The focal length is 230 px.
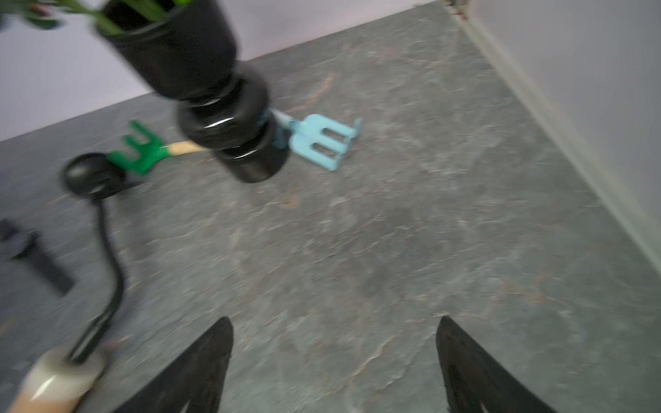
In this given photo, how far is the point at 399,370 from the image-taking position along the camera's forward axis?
19.7cm

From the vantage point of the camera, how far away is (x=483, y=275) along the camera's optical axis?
21.7 cm

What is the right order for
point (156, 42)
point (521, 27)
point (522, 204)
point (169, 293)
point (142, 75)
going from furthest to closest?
1. point (521, 27)
2. point (169, 293)
3. point (522, 204)
4. point (142, 75)
5. point (156, 42)

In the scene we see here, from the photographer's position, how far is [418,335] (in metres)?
0.205

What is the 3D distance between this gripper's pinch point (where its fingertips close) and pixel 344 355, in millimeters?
138

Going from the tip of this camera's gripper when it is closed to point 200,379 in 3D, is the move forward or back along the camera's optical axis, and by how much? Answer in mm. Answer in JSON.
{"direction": "back", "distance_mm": 20}

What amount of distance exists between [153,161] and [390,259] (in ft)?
1.195

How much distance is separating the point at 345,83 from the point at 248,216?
236 mm

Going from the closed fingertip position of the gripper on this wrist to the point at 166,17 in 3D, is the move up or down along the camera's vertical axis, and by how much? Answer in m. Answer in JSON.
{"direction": "up", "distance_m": 0.165}

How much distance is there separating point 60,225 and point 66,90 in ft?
0.832

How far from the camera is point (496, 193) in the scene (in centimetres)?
24.8

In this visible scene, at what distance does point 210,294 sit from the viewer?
252mm

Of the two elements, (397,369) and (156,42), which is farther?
(397,369)

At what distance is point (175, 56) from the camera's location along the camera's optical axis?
16.8 centimetres

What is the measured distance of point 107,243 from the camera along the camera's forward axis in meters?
0.273

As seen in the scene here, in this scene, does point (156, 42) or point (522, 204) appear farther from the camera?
point (522, 204)

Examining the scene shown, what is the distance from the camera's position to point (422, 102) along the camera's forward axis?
0.318 m

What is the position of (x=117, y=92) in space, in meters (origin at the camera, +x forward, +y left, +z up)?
(0.434, 0.406, 0.190)

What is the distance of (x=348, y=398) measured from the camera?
0.637ft

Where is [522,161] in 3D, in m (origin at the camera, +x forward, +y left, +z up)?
(0.258, -0.213, 0.041)

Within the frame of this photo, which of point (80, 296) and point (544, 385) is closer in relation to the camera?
point (544, 385)

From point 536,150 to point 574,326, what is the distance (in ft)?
0.554

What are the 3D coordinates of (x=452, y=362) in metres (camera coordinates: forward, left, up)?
(0.083, -0.043, -0.054)

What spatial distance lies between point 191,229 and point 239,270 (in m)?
0.090

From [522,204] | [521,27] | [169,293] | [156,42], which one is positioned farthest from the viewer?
[521,27]

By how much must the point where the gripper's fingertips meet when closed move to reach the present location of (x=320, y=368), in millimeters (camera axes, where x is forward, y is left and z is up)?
(111, 11, -89)

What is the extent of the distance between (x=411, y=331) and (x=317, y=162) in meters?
0.201
